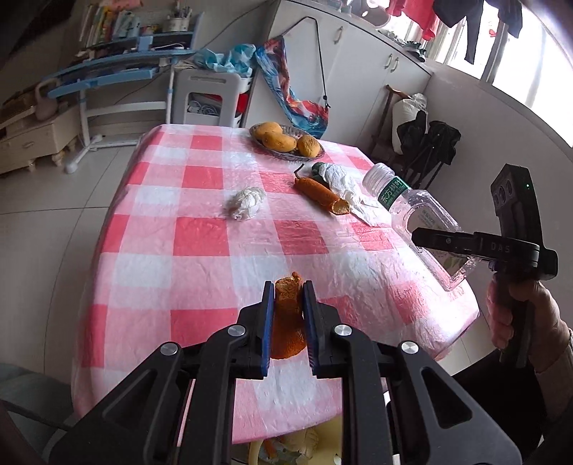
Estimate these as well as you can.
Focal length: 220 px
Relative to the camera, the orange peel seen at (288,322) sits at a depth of 11 centimeters.
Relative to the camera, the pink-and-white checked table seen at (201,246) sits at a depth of 20 centimeters.
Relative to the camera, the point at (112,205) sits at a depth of 20 centimeters.
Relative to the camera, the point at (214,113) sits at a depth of 100 centimeters.
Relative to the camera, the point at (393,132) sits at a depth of 120 centimeters.
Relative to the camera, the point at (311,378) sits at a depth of 14 centimeters.
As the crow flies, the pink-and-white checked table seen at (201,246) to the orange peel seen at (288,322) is 13 centimeters.
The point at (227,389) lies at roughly 5 centimeters from the camera.
